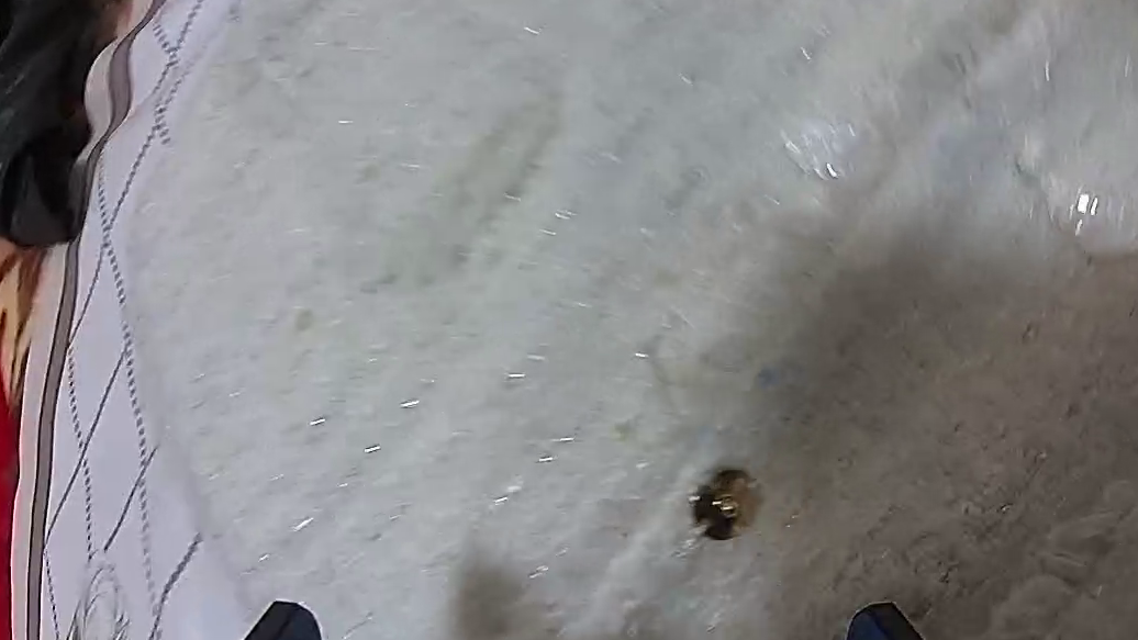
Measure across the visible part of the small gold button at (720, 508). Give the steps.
Real size ~ 1.3 cm
Endpoints: (699, 530), (751, 478)
Size in pixels = sqrt((751 - 699)**2 + (530 - 478)**2) = 74 px
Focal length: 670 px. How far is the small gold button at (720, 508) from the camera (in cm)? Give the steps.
Distance from the camera = focal length * real size / size in pixels = 670 * 1.3 / 74 = 11.8 cm
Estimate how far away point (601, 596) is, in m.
0.119
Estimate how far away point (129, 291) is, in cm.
20.5
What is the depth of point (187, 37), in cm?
22.3
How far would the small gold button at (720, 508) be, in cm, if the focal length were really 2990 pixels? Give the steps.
Distance from the camera = focal length * real size / size in pixels = 2990 * 1.3 / 74 = 52.5 cm
